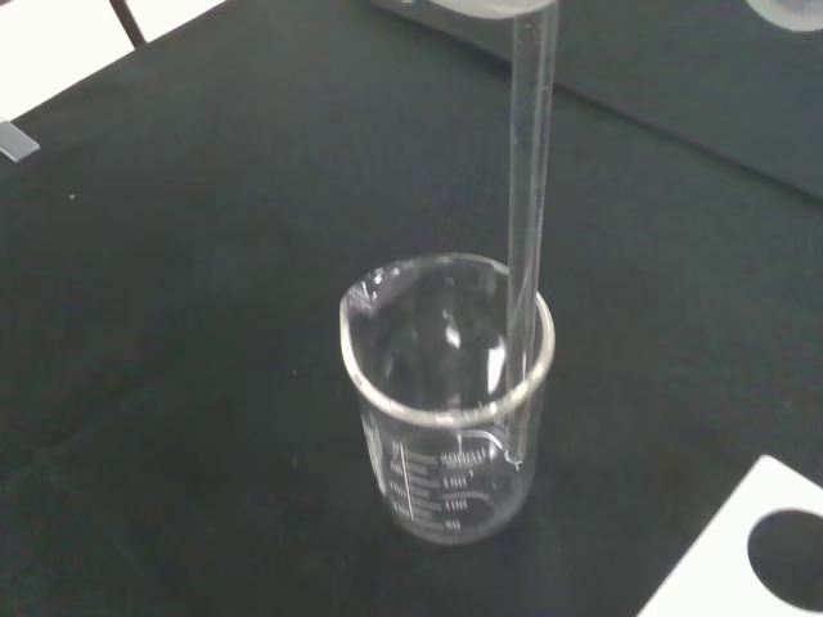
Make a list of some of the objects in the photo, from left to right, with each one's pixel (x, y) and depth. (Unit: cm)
clear glass beaker: [452, 446], 24.2 cm
white plate with hole: [716, 577], 20.8 cm

